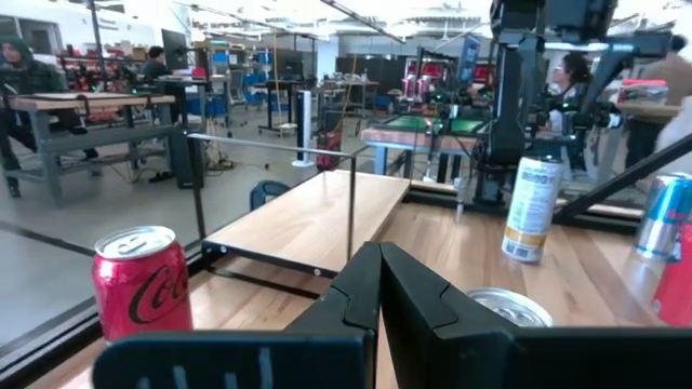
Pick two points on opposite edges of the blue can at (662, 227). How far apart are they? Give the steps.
Real size ≈ 13.6 cm
Opposite edges: (655, 258), (677, 173)
Size in pixels = sqrt((677 - 655)^2 + (258 - 173)^2) = 88 px
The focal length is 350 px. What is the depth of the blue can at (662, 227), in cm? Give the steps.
Depth = focal length * real size / size in pixels = 350 * 13.6 / 88 = 54.1 cm
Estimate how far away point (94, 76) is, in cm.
351.4
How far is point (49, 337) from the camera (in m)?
0.316
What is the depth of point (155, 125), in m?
3.534
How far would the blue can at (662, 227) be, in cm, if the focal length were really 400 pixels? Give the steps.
Depth = focal length * real size / size in pixels = 400 * 13.6 / 88 = 61.8 cm
